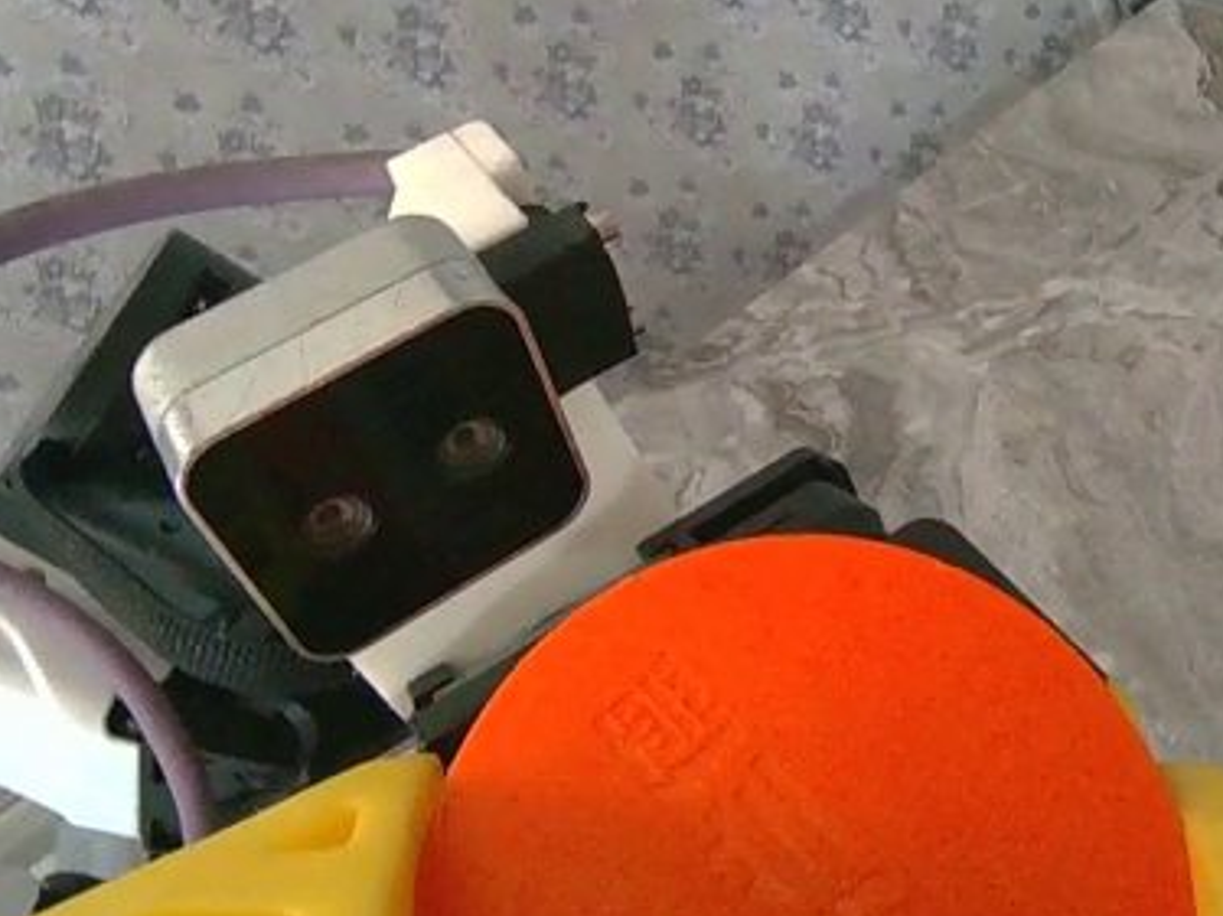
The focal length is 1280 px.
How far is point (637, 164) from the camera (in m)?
0.79
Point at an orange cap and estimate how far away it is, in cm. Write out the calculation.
Pixel: (803, 849)
Edge pixels: (432, 837), (1182, 837)
Span in the image = 1182 − 432 = 750 px
Actual span ≈ 4.5 cm
Distance from the camera = focal length × actual span ÷ span in the image = 1280 × 4.5 ÷ 750 = 7.7 cm
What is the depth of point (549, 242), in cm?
16.3
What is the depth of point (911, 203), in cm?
79.0
